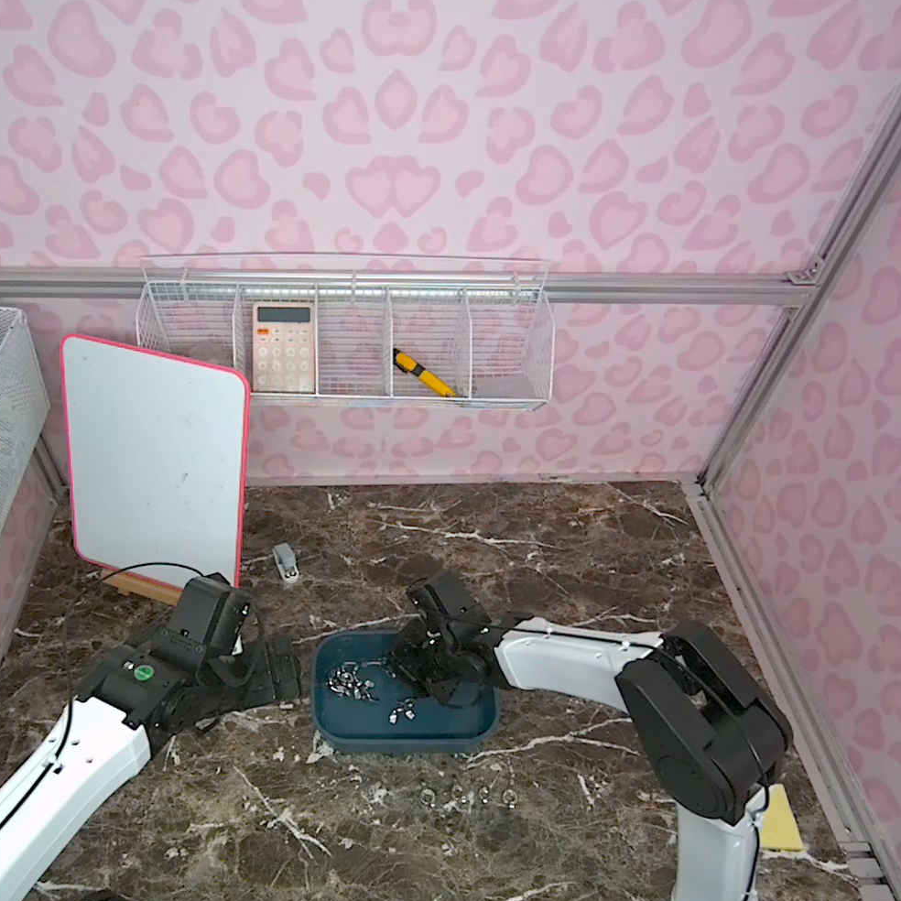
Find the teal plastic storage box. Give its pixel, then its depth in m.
(362, 701), 0.958 m
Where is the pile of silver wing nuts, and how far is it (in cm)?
(345, 679), 97.0 cm
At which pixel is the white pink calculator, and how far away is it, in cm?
(284, 333), 96.3 cm
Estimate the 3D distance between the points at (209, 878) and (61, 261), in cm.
84.1
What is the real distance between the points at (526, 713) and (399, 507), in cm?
42.0
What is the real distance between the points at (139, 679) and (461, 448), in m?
0.816
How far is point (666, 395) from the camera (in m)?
1.141
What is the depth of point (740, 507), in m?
1.205
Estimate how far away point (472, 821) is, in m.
0.857
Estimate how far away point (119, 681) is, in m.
0.540
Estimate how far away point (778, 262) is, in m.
0.969
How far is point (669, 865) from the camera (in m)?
0.823
